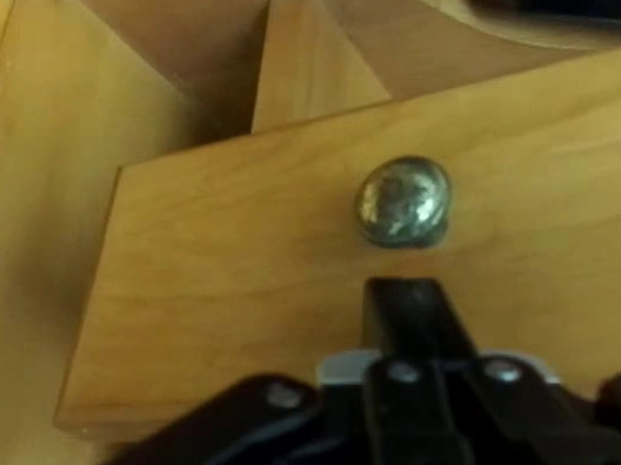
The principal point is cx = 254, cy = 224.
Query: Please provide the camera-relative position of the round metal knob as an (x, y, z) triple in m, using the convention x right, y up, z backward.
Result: [0.032, 0.006, -0.189]
